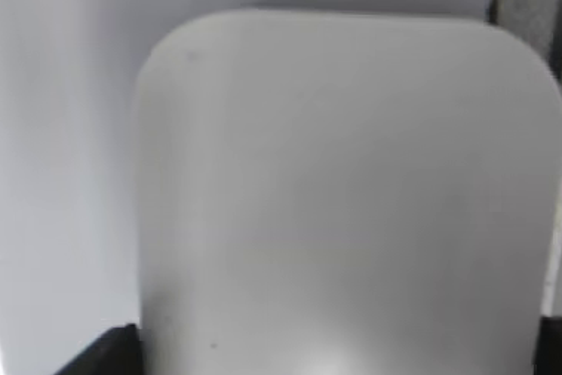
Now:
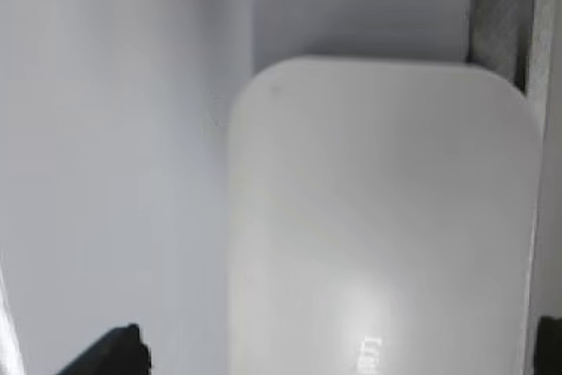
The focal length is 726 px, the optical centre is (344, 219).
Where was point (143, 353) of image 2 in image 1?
on the gripper
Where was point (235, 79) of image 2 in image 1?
[174, 28]
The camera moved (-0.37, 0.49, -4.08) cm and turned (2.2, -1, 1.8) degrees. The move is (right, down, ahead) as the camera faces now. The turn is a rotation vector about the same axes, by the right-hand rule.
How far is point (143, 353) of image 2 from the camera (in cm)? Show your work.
Same point in image 1: it moves with the camera, so can't triangulate
Estimated depth ~ 11.7 cm
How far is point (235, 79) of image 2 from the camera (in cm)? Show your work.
Same point in image 1: (174, 28)
Lens distortion: small
With the camera's turn undone = (174, 28) rotated by (-2.2, 1, -1.8) degrees = (183, 63)
Shift in x = 183 - 235 = -52 px
Pixels from centre = 183 - 344 = -161 px
Depth = (focal length * move right - pixels from centre * move ahead) / shift = (726 * (-0.37) - (-161) * (-4.08)) / (-52) = (-268.62 - 656.88) / (-52) = -925.5 / (-52) = 17.8 cm
